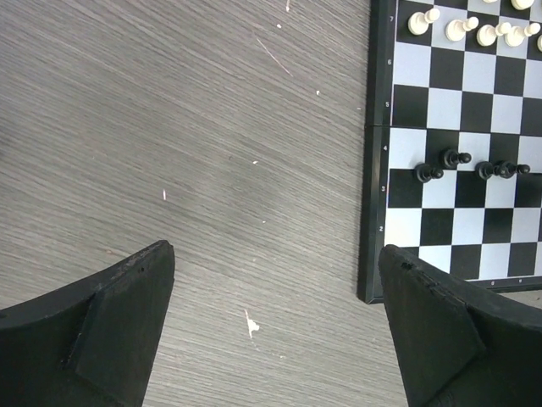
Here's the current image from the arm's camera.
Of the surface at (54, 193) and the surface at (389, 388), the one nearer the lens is the surface at (54, 193).
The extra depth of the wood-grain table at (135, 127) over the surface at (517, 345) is 0.193 metres.
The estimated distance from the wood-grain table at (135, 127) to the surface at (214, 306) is 0.142 metres.
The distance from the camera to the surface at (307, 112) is 0.281 metres.
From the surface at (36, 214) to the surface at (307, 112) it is 0.202 metres.
